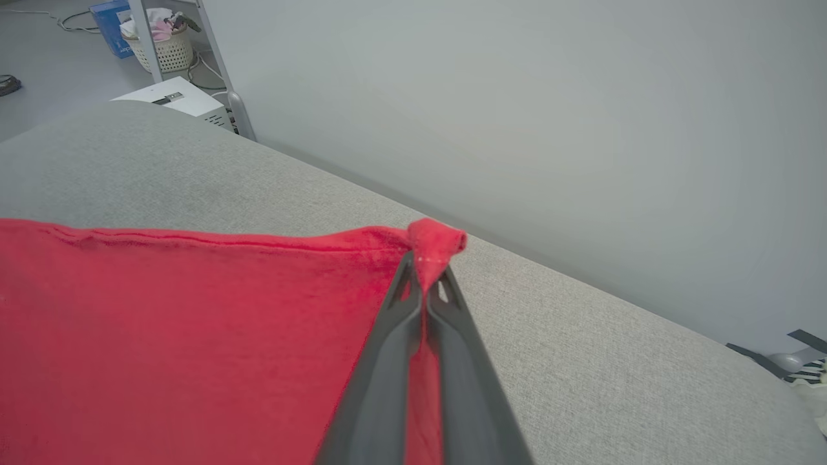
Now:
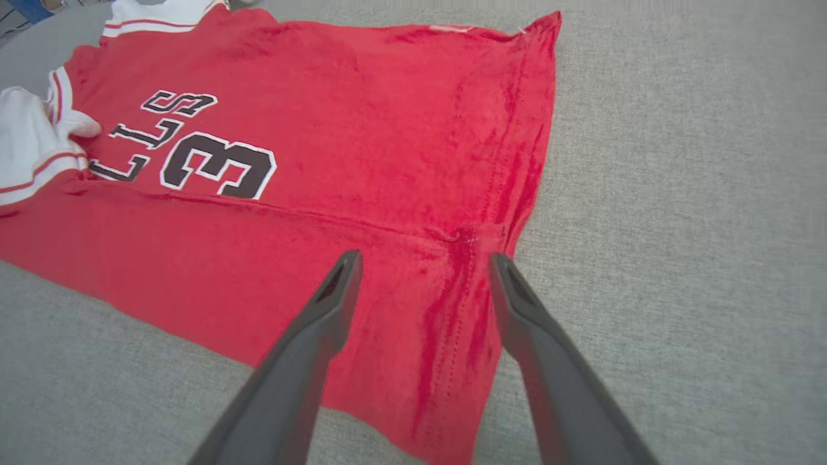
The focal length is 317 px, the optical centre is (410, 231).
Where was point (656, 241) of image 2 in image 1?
out of view
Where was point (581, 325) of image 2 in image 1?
out of view
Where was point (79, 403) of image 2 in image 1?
out of view
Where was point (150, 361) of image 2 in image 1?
out of view
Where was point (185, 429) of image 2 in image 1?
out of view
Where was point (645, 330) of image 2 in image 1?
out of view
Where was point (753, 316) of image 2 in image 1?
out of view
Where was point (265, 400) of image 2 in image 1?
on the gripper
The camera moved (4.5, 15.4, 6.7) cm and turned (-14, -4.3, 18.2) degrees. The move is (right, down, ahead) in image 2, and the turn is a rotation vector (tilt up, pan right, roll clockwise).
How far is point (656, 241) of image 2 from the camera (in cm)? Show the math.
Match in image 1: out of view, so can't triangulate
Estimated depth ~ 14.7 cm
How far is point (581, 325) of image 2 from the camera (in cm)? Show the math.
Match in image 1: out of view, so can't triangulate
Estimated depth ~ 13.8 cm
